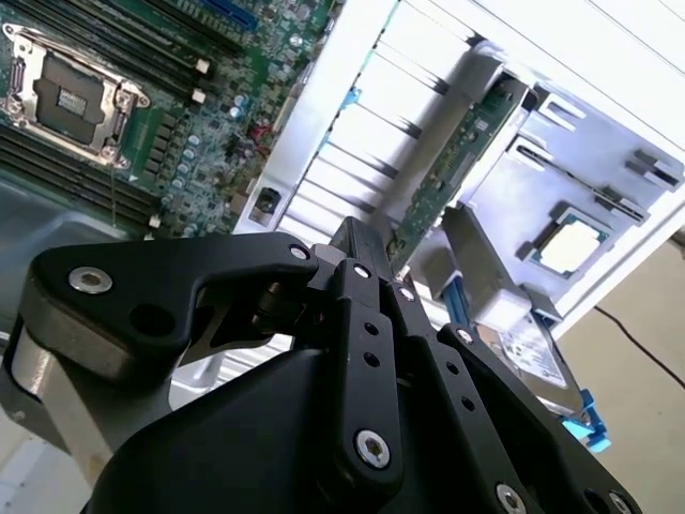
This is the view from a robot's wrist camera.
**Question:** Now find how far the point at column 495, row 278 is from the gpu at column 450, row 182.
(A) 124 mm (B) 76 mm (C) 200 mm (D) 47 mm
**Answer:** (B) 76 mm

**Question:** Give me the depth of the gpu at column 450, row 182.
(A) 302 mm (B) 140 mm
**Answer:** (A) 302 mm

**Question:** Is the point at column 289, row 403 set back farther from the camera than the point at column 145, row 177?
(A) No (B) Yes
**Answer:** (A) No

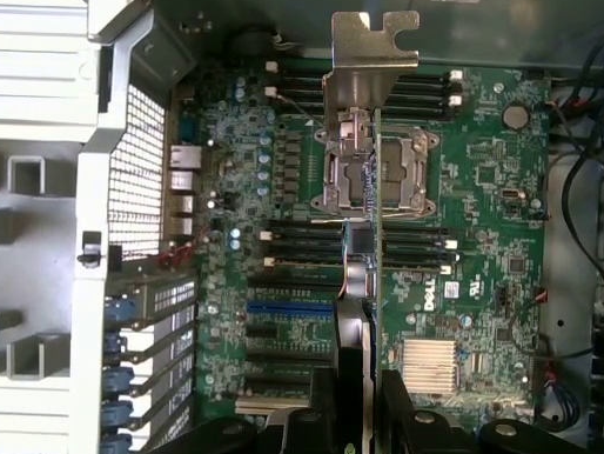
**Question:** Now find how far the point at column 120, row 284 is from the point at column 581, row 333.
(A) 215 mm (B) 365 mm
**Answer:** (B) 365 mm

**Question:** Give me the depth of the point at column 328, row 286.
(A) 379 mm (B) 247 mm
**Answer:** (A) 379 mm

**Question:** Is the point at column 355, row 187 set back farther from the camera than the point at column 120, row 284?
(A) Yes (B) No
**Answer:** (A) Yes

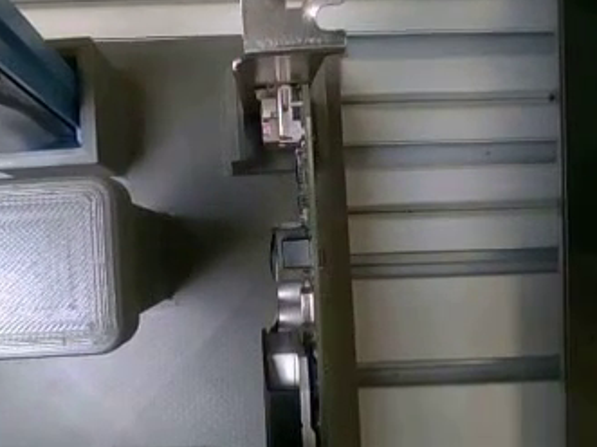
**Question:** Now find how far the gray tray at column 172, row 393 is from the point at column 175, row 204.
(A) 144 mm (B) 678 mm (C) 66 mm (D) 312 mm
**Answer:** (C) 66 mm

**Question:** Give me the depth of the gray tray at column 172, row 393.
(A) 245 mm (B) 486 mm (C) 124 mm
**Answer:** (A) 245 mm

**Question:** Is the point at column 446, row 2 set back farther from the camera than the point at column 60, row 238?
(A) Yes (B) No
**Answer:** (A) Yes

